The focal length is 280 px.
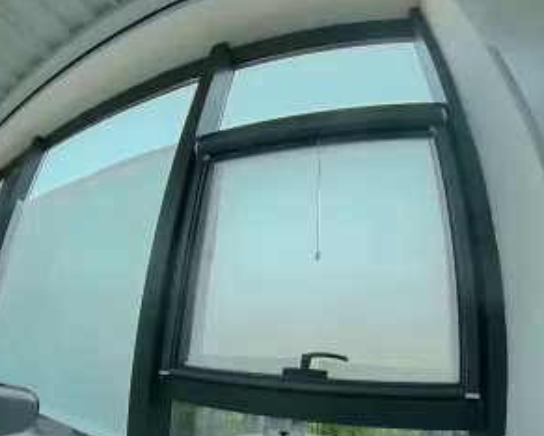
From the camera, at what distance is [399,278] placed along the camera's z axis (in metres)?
0.69

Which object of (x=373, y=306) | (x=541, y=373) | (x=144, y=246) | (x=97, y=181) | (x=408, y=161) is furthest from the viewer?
(x=97, y=181)

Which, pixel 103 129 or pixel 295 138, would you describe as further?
pixel 103 129

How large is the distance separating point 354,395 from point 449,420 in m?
0.23

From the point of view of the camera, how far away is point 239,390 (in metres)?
0.62

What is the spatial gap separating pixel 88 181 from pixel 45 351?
88.5 cm

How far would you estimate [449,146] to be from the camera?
2.461 feet

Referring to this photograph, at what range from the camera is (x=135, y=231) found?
107.0cm

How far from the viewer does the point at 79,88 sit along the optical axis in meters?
1.59

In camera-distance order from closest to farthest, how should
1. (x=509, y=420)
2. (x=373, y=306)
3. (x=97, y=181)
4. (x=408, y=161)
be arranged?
(x=509, y=420) < (x=373, y=306) < (x=408, y=161) < (x=97, y=181)

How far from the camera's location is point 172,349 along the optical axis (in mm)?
723

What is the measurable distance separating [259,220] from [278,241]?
104 mm

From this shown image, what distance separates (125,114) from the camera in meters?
1.60

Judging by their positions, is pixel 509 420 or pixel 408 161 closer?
pixel 509 420

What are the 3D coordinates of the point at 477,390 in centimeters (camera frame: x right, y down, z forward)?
(44.9, 34.3, 43.6)

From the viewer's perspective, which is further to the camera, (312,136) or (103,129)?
(103,129)

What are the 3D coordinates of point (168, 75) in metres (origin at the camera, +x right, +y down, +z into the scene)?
(-0.566, -0.812, 1.532)

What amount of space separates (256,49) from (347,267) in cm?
120.6

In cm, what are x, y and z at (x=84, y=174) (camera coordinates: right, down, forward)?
(-104.2, -29.0, 147.1)

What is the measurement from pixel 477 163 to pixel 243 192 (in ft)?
2.39

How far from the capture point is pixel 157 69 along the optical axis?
1.52 metres

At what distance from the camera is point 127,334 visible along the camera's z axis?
865 millimetres

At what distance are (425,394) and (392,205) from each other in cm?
52.8
